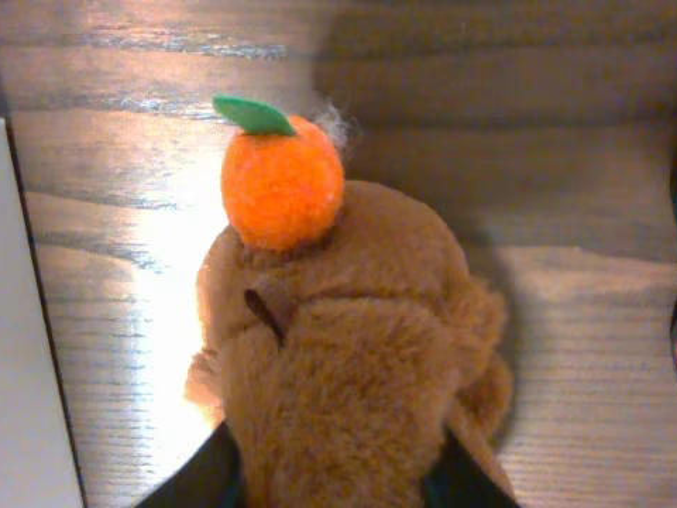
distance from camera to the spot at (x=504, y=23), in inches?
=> 4.0in.
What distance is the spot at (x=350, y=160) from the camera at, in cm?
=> 11.4cm.
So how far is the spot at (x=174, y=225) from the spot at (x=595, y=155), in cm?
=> 10.9cm.
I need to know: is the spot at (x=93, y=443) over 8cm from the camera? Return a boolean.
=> True
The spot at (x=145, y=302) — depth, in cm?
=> 13.3cm.
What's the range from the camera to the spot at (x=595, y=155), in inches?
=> 4.4in.
